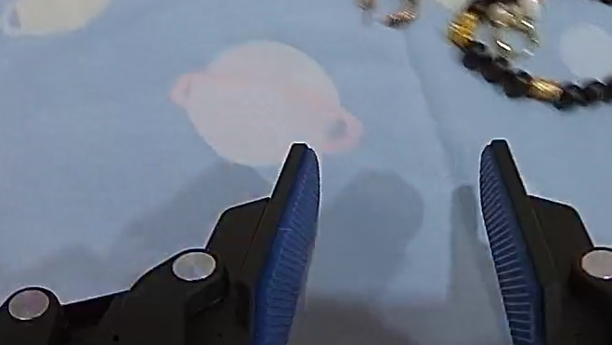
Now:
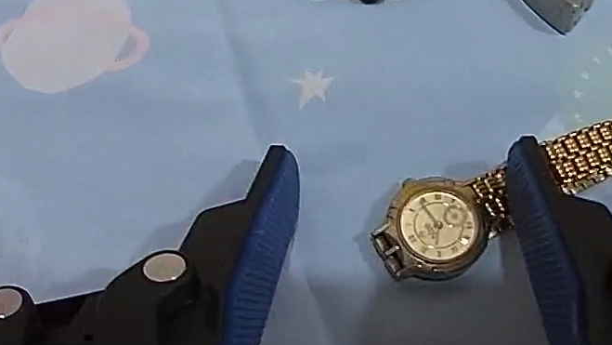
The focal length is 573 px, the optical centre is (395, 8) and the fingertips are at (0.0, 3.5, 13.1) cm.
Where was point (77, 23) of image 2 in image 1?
[277, 94]
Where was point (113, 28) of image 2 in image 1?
[320, 106]
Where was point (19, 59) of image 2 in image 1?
[210, 124]
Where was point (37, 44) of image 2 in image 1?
[231, 109]
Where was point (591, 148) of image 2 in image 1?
out of view
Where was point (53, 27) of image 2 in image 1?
[248, 93]
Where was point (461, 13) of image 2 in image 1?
out of view
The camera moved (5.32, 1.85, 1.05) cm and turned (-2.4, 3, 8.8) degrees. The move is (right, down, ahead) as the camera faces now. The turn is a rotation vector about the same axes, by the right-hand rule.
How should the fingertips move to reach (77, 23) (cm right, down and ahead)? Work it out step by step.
Match in image 1: (277, 94)
Lens distortion: too large to triangulate
Depth ≈ 14.8 cm
Right of the camera ≈ -9.3 cm
Down from the camera ≈ 0.5 cm
From the fingertips = (right, down, depth) − fingertips = (-9.3, 0.5, 14.8) − (0.0, 3.5, 13.1) = (-9.3, -3.0, 1.7) cm
Between the fingers? no
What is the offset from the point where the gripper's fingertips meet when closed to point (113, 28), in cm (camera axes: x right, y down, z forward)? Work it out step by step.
Match in image 1: (320, 106)
Lens distortion: too large to triangulate
Depth ≈ 14.8 cm
Right of the camera ≈ -8.0 cm
Down from the camera ≈ 0.6 cm
From the fingertips = (right, down, depth) − fingertips = (-8.0, 0.6, 14.8) − (0.0, 3.5, 13.1) = (-8.0, -2.9, 1.7) cm
Between the fingers? no
